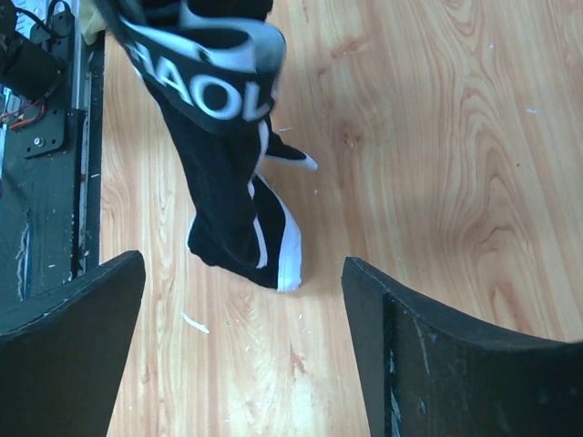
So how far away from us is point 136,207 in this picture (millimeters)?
396mm.
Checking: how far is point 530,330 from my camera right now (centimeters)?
It's 28.2cm away.
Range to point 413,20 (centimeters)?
Roughly 35.5cm.
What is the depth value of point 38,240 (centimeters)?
Depth: 42.3cm.
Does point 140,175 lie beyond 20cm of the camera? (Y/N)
Y
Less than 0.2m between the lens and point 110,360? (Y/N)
Y
